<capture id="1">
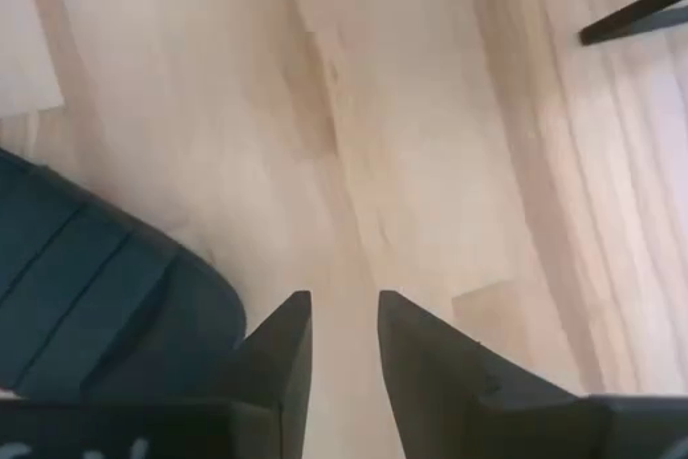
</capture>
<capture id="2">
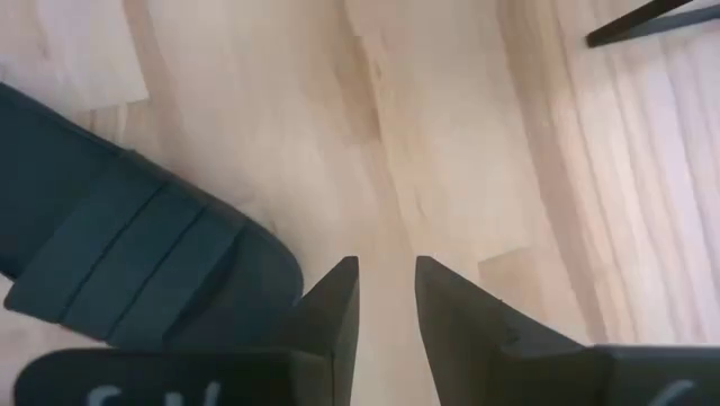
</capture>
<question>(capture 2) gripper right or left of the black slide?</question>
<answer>right</answer>
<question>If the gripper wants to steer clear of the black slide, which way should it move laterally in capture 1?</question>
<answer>right</answer>
